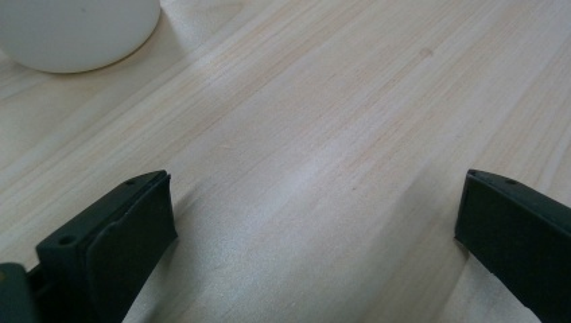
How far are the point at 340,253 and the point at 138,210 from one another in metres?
0.06

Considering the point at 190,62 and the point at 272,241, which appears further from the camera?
the point at 190,62

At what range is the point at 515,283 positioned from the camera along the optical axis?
6.9 cm

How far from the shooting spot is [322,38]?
5.46 inches

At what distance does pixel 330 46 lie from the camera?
0.14 meters

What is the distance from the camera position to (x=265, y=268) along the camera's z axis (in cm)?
9.4

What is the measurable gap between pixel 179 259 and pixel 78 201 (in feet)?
0.14

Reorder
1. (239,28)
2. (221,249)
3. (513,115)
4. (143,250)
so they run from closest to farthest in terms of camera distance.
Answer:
(143,250) < (221,249) < (513,115) < (239,28)

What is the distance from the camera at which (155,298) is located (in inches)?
3.54

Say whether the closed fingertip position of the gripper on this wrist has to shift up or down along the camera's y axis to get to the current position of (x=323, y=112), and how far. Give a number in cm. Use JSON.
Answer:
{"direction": "up", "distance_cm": 2.8}

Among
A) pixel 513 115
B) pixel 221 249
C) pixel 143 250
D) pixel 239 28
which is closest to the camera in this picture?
pixel 143 250

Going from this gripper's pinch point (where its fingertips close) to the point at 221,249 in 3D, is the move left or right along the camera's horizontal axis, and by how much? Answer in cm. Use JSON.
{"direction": "left", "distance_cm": 3.1}

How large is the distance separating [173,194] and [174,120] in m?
0.03

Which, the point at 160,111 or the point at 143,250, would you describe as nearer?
the point at 143,250

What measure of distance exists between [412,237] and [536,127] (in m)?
0.07

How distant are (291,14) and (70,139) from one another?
0.11m

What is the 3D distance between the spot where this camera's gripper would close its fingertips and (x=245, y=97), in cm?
4.5

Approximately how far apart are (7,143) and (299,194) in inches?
4.53

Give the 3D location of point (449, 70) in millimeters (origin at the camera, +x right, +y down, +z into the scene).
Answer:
(73, -41, 130)

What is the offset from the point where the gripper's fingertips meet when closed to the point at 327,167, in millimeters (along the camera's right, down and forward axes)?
(6, -5, -4)

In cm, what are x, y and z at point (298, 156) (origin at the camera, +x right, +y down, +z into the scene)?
(0.5, -0.2, 11.1)

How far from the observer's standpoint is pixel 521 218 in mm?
65

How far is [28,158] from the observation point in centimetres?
11.0

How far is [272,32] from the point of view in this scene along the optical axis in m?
0.14

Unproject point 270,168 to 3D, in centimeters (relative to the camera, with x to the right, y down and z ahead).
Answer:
(-0.6, 0.3, 10.9)

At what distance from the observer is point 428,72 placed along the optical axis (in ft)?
0.42
